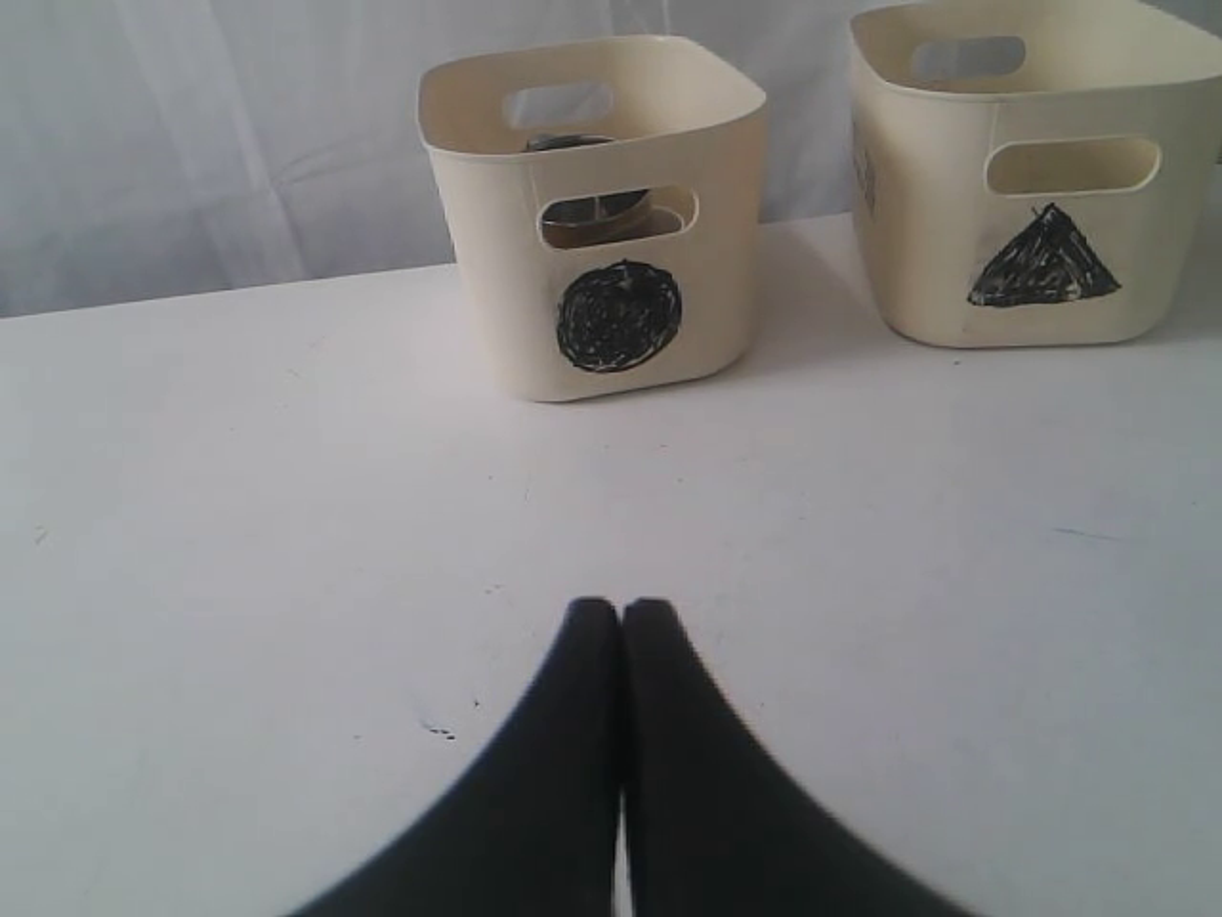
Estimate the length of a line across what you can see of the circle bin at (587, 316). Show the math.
True size ≈ 15.8 cm
Edge pixels: (453, 238), (759, 194)
Size in the image = √((759 - 453)² + (238 - 194)²) = 309 px
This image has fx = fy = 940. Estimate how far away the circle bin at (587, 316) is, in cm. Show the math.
Depth = focal length × true size / size in the image = 940 × 15.8 / 309 = 48.1 cm
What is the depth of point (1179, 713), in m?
0.316
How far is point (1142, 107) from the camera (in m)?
0.416
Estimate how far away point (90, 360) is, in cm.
63.3
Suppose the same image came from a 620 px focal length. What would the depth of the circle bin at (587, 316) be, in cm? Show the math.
Depth = focal length × true size / size in the image = 620 × 15.8 / 309 = 31.7 cm
